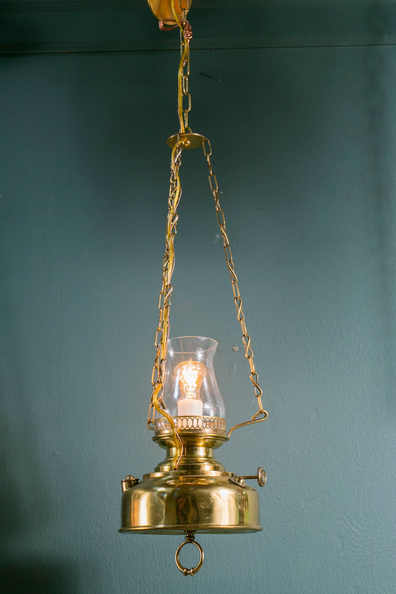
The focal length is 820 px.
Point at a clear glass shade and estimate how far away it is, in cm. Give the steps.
Pixel: (192, 378)
Edges: (187, 336), (196, 416)
Size in pixels = sqrt((196 - 187)^2 + (416 - 336)^2) = 81 px
Actual size: about 14.0 cm
Depth = focal length * actual size / size in pixels = 820 * 14.0 / 81 = 141.7 cm
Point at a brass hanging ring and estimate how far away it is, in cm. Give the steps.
Pixel: (200, 562)
Edges: (188, 575), (190, 534)
Size in pixels = sqrt((190 - 188)^2 + (575 - 534)^2) = 41 px
Actual size: about 6.8 cm
Depth = focal length * actual size / size in pixels = 820 * 6.8 / 41 = 136.0 cm
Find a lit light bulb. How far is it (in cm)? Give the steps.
Pixel: (190, 387)
Edges: (189, 415), (190, 359)
Size in pixels = sqrt((190 - 189)^2 + (415 - 359)^2) = 56 px
Actual size: about 9.7 cm
Depth = focal length * actual size / size in pixels = 820 * 9.7 / 56 = 142.0 cm
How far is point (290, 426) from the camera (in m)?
1.745
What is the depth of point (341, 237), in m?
1.876
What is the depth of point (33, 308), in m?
1.842
